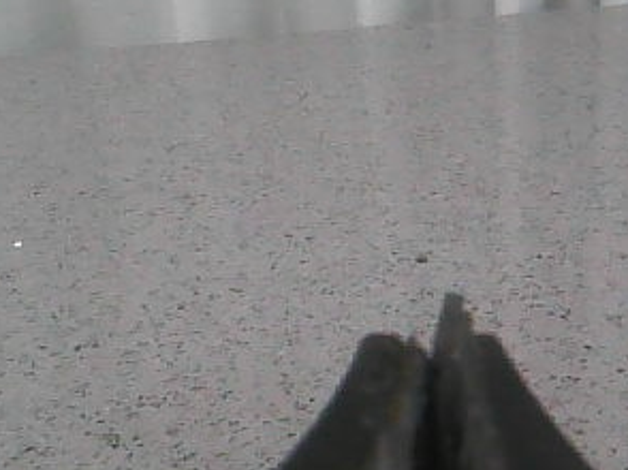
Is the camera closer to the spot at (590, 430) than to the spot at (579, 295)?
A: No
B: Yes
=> B: Yes
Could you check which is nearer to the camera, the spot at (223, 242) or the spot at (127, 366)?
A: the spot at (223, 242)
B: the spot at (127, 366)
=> B: the spot at (127, 366)
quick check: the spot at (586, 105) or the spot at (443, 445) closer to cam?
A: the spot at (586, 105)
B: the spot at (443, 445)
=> B: the spot at (443, 445)
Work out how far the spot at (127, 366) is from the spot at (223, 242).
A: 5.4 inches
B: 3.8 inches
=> B: 3.8 inches
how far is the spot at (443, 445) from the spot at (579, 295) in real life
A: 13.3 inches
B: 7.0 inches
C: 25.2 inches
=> A: 13.3 inches
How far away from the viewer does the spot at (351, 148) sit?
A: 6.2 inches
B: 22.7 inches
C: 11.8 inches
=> B: 22.7 inches
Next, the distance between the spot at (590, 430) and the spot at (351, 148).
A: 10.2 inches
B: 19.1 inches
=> A: 10.2 inches
